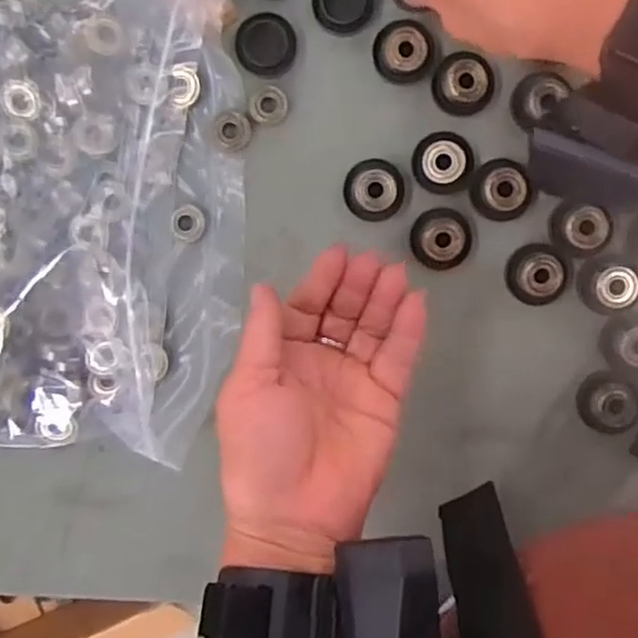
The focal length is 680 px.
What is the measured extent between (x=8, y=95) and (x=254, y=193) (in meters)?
0.131

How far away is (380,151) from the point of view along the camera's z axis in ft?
1.161

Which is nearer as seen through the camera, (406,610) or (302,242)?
(406,610)

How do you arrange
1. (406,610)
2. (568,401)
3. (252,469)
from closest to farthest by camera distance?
(406,610), (252,469), (568,401)

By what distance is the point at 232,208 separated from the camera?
36.4cm

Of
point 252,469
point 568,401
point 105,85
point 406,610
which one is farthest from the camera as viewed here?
point 568,401

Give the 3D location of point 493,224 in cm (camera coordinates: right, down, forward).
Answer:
(9.4, -5.2, 36.1)

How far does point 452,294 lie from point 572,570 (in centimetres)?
14.1

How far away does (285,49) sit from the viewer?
344mm

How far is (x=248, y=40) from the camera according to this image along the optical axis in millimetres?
345

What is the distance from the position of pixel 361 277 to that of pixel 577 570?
0.150 meters

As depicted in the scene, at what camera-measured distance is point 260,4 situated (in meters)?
0.344

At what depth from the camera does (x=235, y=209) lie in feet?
1.193

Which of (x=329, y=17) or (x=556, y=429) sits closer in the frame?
(x=329, y=17)

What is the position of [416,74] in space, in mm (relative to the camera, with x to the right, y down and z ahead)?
(51, -129, 346)

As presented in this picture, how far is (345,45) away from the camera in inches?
13.60

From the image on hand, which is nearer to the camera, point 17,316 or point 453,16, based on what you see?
point 453,16

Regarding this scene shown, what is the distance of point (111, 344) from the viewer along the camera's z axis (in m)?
0.347

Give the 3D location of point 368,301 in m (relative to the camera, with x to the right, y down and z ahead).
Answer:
(0.024, -0.010, 0.324)

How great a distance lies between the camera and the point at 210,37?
319 mm

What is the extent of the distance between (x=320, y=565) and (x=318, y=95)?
0.226 meters

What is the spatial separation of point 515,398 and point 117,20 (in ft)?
0.931

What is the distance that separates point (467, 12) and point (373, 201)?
0.339 feet
